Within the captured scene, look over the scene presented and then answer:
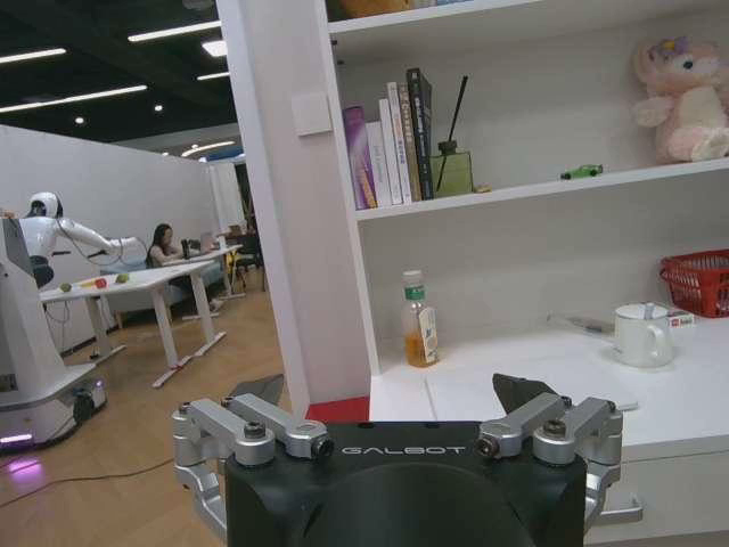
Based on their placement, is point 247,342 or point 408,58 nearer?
point 408,58

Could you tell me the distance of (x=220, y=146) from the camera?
5705mm

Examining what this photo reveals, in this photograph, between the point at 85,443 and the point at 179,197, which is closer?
the point at 85,443

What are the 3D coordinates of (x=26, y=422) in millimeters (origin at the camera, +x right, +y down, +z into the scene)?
(-1890, 796, 2471)

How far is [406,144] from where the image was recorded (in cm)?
90.5

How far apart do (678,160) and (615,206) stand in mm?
184

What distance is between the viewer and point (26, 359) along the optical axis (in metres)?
2.445

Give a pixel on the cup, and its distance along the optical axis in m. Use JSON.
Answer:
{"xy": [640, 333], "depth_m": 0.794}

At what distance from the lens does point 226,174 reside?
5.698 m

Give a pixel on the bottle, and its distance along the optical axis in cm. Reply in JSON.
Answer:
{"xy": [420, 320], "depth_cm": 92.9}

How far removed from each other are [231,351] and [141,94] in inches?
165.14

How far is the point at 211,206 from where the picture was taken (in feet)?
20.529

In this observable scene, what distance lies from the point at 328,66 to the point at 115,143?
6.354m

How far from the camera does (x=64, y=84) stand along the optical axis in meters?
5.565

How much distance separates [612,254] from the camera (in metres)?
1.123

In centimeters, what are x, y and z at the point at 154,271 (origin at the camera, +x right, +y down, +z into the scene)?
(-186.1, -6.6, 391.8)

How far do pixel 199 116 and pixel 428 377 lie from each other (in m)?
6.036

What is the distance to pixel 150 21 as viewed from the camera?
204.61 inches
